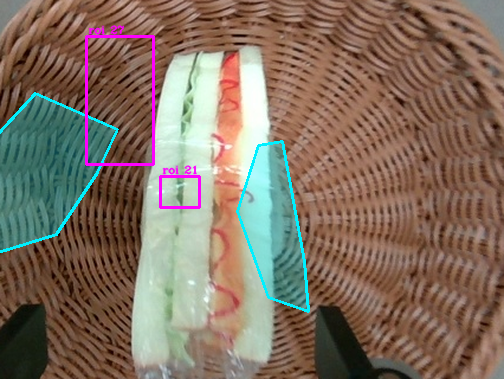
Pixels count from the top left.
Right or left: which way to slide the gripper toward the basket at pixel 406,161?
right
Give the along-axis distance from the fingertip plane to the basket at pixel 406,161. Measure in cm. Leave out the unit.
10
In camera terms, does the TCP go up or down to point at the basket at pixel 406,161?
up
